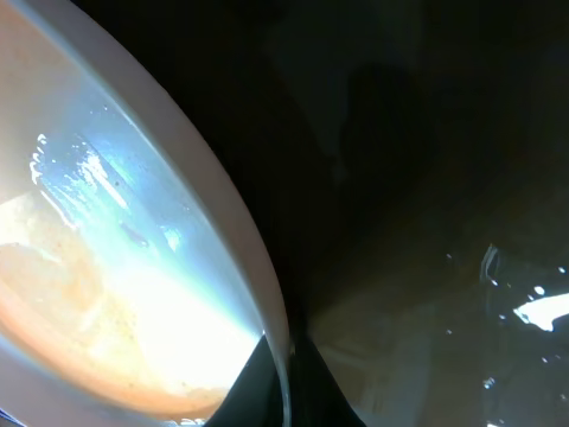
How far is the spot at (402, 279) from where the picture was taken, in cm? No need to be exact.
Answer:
8 centimetres
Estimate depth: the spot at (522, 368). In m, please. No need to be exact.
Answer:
0.08 metres
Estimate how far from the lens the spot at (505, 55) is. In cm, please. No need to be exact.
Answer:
5 centimetres
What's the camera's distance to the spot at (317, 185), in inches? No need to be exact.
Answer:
3 inches
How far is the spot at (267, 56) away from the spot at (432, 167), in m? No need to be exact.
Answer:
0.03 metres
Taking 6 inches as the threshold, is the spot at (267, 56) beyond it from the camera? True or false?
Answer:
false
